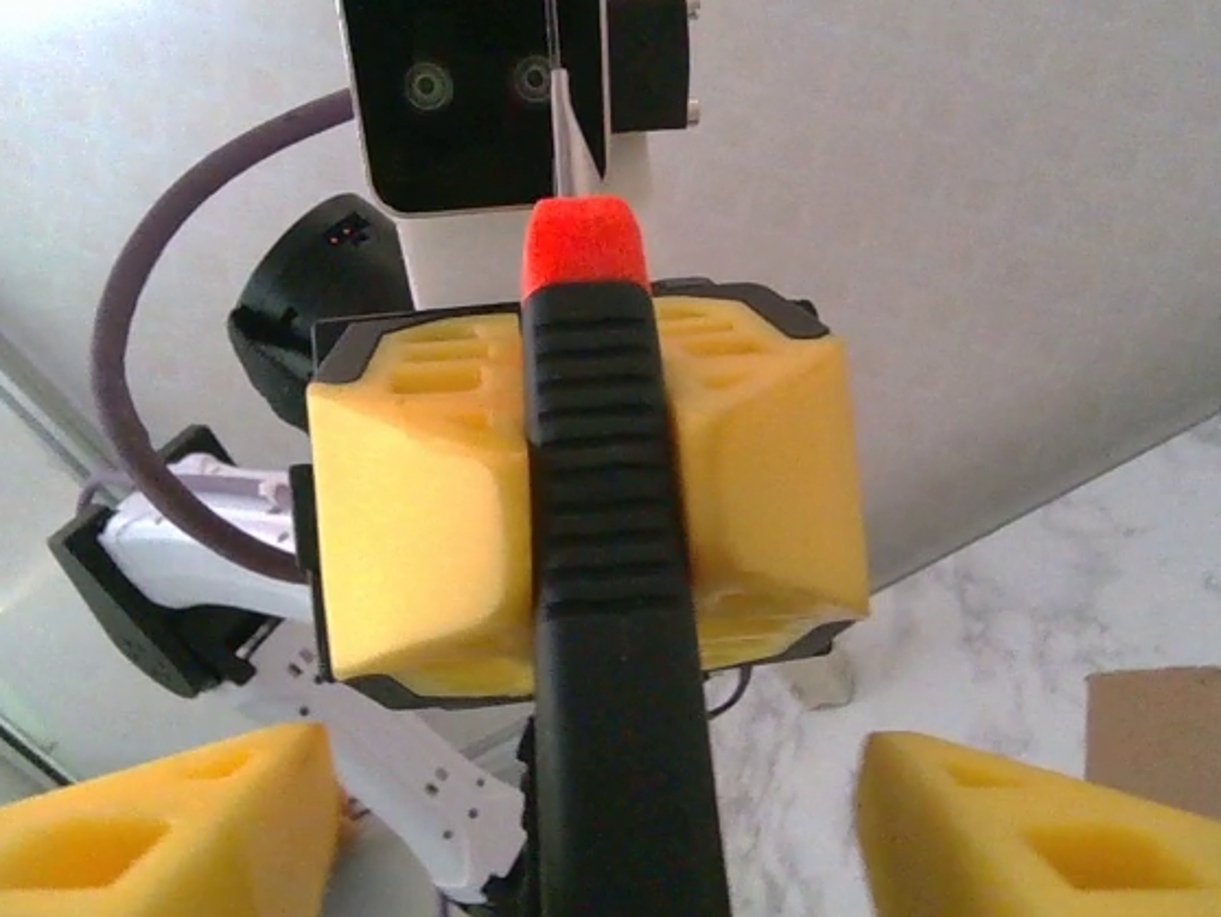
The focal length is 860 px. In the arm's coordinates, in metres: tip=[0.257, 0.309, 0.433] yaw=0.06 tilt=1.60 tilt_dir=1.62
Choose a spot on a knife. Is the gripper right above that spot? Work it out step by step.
Knife: pixel (598, 629)
Spot straight below the gripper: (598, 770)
Offset right in the picture ≈ 0.015 m
Offset up in the picture ≈ -0.013 m (measured in the arm's xy plane; from this camera angle, the point appears above the landing spot)
Picture right, in the arm's axes = (cos(yaw), sin(yaw)) = (cos(0.06), sin(0.06)) = (0.998, 0.060)
Picture up, in the arm's axes = (-sin(yaw), cos(yaw)) = (-0.060, 0.998)
Move = offset right * picture right + offset up * picture up = 0.015 * (0.998, 0.060) + (-0.013) * (-0.060, 0.998) = (0.016, -0.012) m
New position = tip + move = (0.257, 0.309) + (0.016, -0.012) = (0.273, 0.297) m
Length of the move = sqrt(0.016^2 + (-0.012)^2) = 0.02000 m
Lined up (within 0.02 m)? 0.02000 >= 0.02, so no
